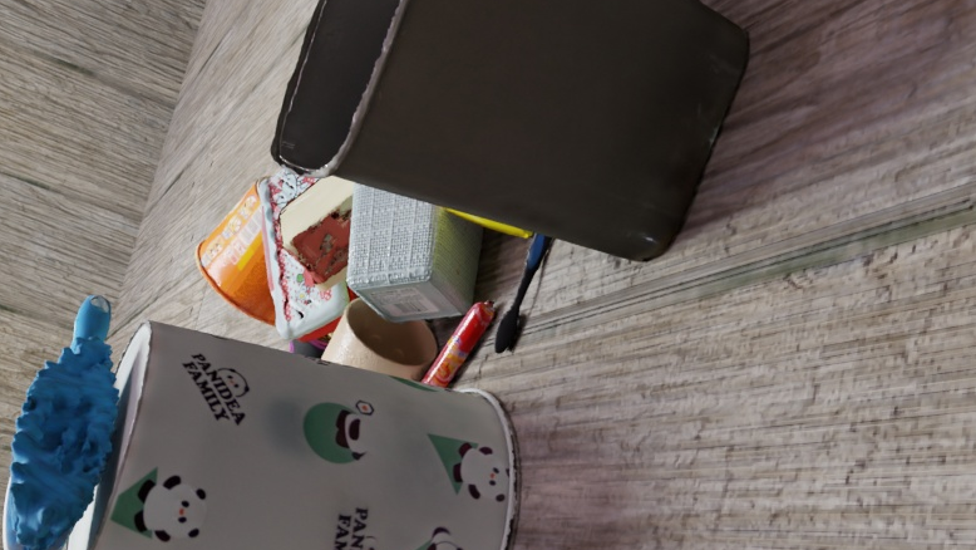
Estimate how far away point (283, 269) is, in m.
1.106
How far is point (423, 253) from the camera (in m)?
0.871
